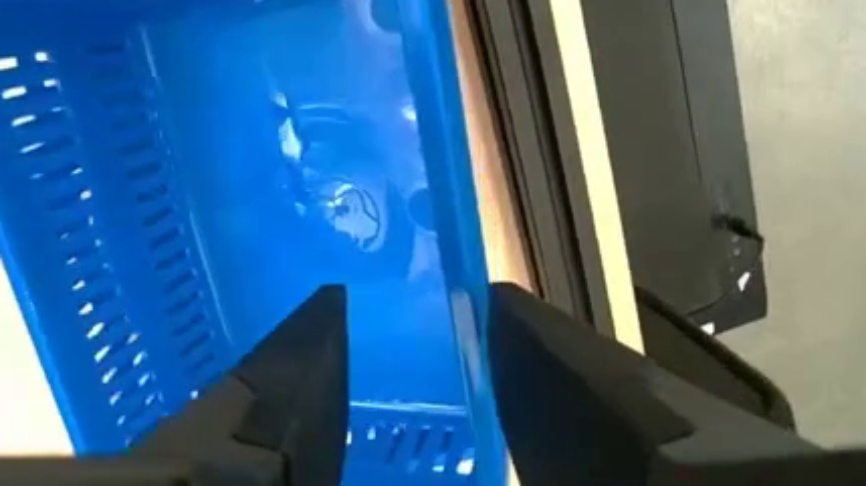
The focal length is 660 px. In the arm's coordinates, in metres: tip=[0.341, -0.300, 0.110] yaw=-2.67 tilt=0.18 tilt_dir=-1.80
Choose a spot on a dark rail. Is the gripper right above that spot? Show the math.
Dark rail: at (531, 93)
Where the gripper would land: (360, 225)
Offset right in the picture ~ 0.057 m
Offset up in the picture ~ 0.035 m
Picture right, in the arm's axes = (cos(yaw), sin(yaw)) = (cos(-2.67), sin(-2.67)) = (-0.891, -0.454)
Picture up, in the arm's axes = (-sin(yaw), cos(yaw)) = (0.454, -0.891)
Move = offset right * picture right + offset up * picture up = 0.057 * (-0.891, -0.454) + 0.035 * (0.454, -0.891) = (-0.035, -0.057) m
Goal = tip + move = (0.341, -0.300) + (-0.035, -0.057) = (0.306, -0.357) m
Length of the move = sqrt((-0.035)**2 + (-0.057)**2) = 0.067 m
Lined up (within 0.02 m)? 0.067 >= 0.02, so no
